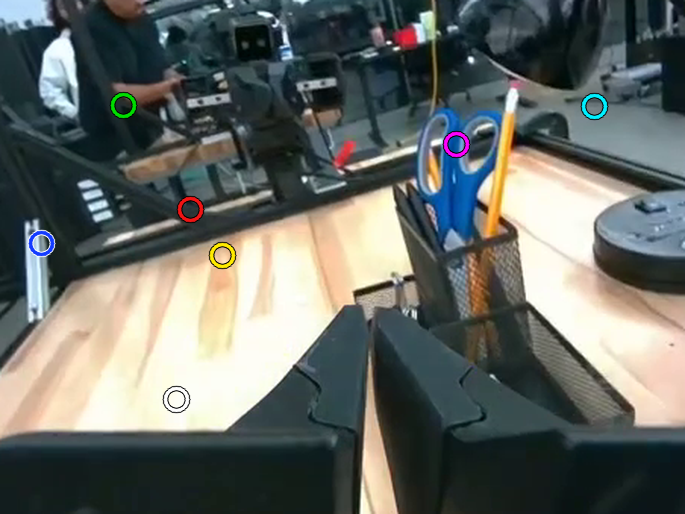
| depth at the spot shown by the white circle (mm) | 408 |
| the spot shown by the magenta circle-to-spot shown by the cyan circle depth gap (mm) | 3490 |
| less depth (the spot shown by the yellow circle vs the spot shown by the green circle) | spot shown by the yellow circle |
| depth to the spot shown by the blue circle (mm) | 688 |
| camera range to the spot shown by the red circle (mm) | 743 |
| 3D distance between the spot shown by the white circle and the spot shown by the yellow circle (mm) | 302 |
